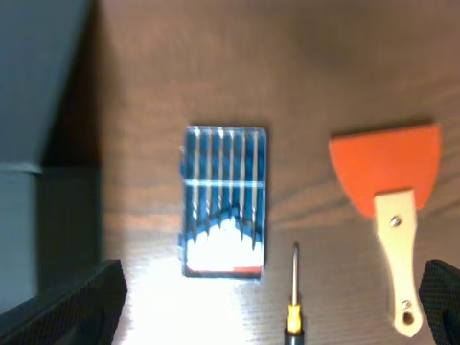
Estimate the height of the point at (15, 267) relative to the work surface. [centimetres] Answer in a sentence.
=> Its height is 8.3cm.
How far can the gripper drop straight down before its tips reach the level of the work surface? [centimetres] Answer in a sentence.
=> I'd estimate 18.6cm.
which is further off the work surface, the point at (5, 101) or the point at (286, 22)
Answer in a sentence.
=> The point at (5, 101) is higher.
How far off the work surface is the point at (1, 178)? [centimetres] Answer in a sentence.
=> Its height is 8.1cm.
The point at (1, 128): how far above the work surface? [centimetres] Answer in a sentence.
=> Its height is 7.0cm.
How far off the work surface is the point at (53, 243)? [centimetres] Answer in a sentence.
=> It's 6.4cm up.
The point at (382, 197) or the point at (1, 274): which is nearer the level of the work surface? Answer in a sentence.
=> It's the point at (382, 197).
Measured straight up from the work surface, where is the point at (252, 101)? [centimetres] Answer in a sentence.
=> It's 0.0cm up.
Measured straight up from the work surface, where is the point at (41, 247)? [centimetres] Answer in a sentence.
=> Its height is 7.6cm.
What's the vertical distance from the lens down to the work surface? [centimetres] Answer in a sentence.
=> It's 27.9cm up.
